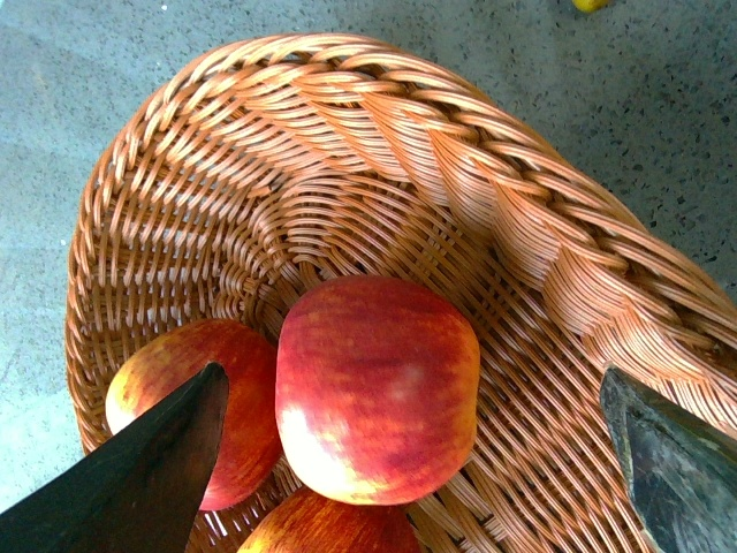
Q: At which pixel can you see the top apple, and how far away, in meters?
A: <379, 386>, 0.128 m
